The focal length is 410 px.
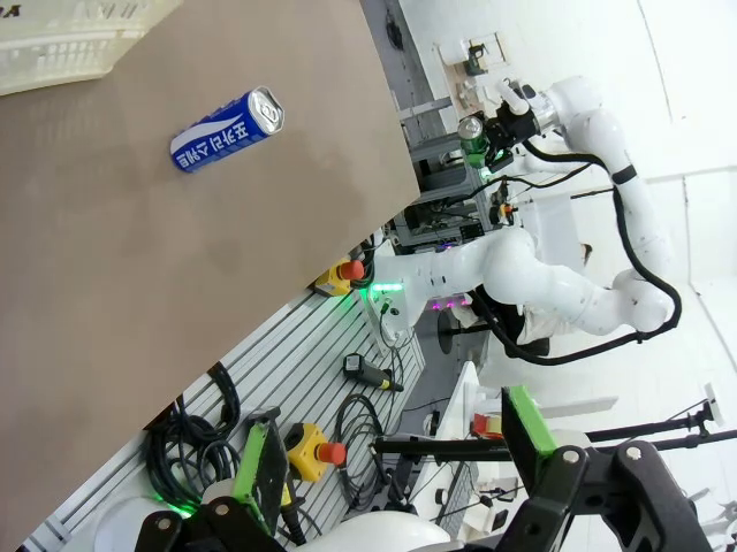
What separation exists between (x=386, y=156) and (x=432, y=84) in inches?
136.07

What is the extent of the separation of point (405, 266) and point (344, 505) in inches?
22.58

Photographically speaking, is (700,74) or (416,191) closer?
(416,191)

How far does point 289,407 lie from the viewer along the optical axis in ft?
2.40

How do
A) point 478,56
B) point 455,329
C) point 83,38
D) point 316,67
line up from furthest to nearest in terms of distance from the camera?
1. point 455,329
2. point 478,56
3. point 316,67
4. point 83,38

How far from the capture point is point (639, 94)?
2844 millimetres

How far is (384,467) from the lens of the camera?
2.974 feet

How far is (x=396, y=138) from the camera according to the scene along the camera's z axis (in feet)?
3.08

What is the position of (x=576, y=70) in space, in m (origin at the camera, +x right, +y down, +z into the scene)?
(1.778, -2.026, 3.025)

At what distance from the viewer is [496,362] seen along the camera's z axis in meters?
3.92

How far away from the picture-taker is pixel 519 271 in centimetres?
86.0

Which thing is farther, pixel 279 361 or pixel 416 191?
pixel 416 191

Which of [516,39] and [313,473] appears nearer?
[313,473]

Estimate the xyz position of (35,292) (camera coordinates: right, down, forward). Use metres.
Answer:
(-0.288, -0.005, 0.267)

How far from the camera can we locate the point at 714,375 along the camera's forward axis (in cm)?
240.4

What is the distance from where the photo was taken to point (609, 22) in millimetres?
2627

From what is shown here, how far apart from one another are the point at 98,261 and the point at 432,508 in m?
0.94

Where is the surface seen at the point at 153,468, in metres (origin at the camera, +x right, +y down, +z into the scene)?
(-0.279, 0.214, 0.440)

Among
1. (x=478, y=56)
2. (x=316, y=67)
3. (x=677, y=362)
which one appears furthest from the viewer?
(x=677, y=362)

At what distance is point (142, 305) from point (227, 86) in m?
0.31

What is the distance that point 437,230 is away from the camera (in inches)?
113.76

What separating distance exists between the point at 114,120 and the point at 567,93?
2.586 feet

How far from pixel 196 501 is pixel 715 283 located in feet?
15.03
